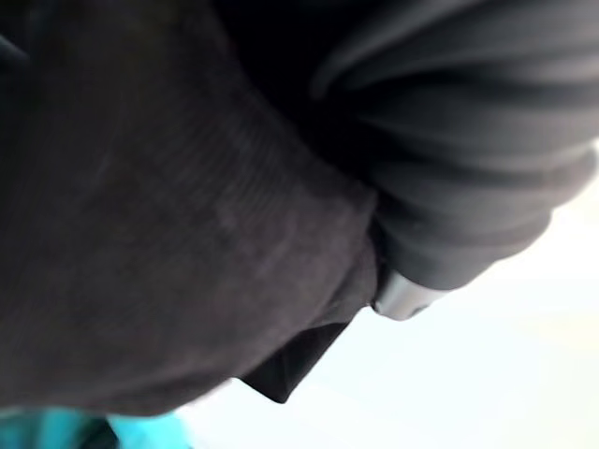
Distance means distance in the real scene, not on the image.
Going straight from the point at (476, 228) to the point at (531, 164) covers 0.02m.
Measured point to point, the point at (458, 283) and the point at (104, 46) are 0.10m apart.
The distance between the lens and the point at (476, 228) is 0.07m.
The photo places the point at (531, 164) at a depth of 0.06m.
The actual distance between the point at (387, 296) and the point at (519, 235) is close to 0.04m.
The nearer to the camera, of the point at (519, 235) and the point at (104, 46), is the point at (104, 46).
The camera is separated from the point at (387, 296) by 0.10m.
